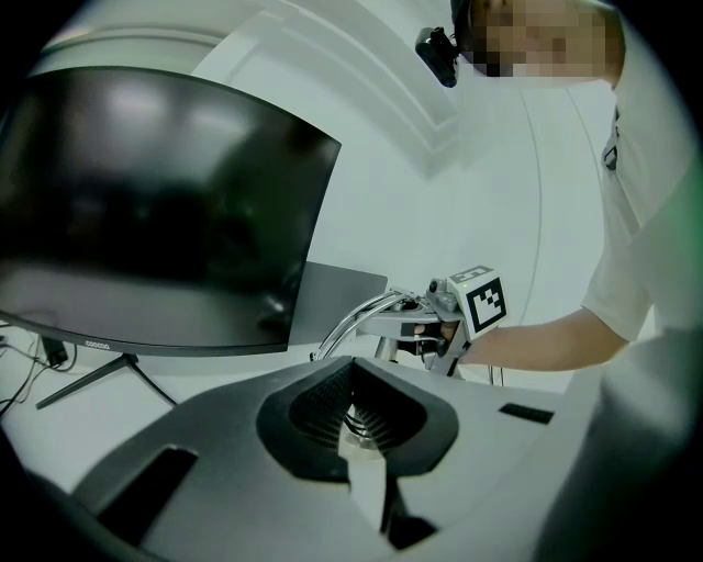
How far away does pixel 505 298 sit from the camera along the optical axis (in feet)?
0.545

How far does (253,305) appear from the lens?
21.9 centimetres

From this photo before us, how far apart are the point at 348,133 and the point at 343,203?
23.8 centimetres

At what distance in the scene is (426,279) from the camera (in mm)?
756

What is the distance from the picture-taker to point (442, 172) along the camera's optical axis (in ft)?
2.306

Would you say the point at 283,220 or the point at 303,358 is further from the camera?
the point at 303,358

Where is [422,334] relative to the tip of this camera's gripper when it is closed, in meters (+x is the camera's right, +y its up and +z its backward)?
(0.082, -0.017, -0.087)

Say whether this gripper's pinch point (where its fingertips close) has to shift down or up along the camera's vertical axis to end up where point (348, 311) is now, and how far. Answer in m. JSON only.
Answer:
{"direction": "down", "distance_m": 0.050}

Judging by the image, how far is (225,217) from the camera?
0.162 meters

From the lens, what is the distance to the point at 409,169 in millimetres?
634

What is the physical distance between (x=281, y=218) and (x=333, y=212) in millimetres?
298

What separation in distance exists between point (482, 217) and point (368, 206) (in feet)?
1.723

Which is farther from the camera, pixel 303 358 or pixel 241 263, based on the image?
pixel 303 358

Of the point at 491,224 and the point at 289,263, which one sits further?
the point at 491,224

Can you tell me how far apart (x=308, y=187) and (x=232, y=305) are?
197mm

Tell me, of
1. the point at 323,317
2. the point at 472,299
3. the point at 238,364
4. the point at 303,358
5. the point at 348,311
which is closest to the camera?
the point at 472,299

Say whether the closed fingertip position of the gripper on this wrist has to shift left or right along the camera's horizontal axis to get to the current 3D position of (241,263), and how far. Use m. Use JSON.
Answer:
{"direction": "left", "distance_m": 0.152}

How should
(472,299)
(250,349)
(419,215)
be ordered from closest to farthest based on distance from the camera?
(472,299)
(250,349)
(419,215)

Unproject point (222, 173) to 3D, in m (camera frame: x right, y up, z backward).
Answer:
(-0.147, 0.121, -0.141)

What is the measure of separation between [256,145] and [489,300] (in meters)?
0.339

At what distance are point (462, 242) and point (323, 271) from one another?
0.634 meters

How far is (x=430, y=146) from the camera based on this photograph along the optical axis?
2.261ft

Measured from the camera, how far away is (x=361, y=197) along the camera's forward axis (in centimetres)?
52.4

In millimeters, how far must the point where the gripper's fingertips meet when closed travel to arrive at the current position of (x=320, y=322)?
384

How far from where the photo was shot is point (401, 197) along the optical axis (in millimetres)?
642

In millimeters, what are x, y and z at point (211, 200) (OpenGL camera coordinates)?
(-159, 90, -144)

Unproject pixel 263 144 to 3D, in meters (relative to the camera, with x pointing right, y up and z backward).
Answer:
(-0.108, 0.166, -0.155)
